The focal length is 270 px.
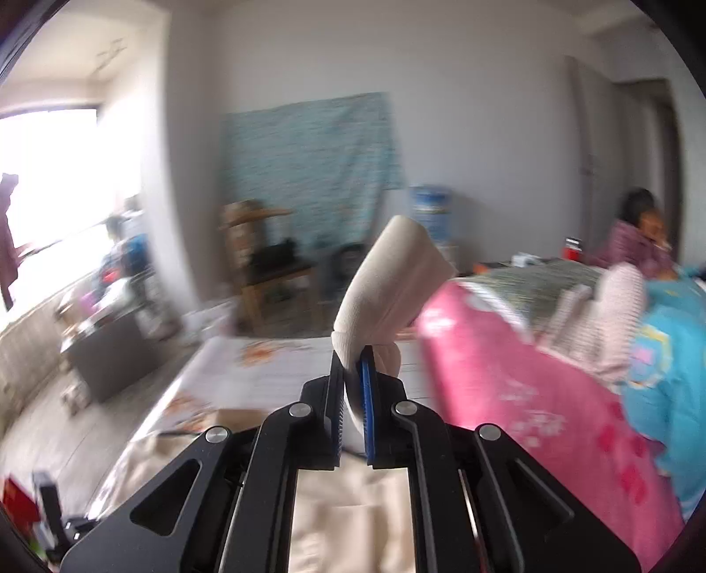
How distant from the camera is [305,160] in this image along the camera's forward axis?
174.8 centimetres

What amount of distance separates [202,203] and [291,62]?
1251 millimetres

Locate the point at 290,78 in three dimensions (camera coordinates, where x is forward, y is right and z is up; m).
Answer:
(1.493, -0.436, 1.561)

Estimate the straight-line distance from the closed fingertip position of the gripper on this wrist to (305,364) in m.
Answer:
0.476

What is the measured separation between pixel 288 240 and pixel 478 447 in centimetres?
159.1

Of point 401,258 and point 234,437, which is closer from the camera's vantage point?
point 234,437

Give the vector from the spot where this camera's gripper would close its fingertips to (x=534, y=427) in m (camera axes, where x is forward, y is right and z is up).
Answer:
(0.163, 0.268, -0.161)

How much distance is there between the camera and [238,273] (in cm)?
145.6

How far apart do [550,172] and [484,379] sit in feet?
6.808

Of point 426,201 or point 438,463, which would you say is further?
point 426,201

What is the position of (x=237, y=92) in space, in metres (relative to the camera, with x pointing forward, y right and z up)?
(1.543, -0.869, 1.543)

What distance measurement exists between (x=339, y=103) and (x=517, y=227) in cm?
160.2

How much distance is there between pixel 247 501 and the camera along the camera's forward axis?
0.145 ft

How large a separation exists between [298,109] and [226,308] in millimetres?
1468

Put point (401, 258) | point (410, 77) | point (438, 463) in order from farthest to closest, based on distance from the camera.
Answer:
point (410, 77) → point (401, 258) → point (438, 463)

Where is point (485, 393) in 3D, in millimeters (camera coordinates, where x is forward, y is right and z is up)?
(379, 219, -164)

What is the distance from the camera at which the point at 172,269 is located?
154.8cm

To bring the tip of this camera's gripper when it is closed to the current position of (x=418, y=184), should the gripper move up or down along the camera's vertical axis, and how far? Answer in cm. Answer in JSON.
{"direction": "up", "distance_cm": 72.9}

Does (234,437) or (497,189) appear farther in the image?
(497,189)

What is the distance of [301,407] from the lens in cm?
7.8

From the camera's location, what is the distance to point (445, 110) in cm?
150.5

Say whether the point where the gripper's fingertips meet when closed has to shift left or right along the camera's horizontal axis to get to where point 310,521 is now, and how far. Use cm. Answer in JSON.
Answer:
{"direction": "left", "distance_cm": 4.8}

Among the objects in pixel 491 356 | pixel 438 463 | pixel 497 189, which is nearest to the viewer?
pixel 438 463

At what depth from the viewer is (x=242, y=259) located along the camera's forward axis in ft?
5.312

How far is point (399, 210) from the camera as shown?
183.5 cm

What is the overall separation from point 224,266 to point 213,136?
1.043 m

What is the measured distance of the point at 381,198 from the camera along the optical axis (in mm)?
1819
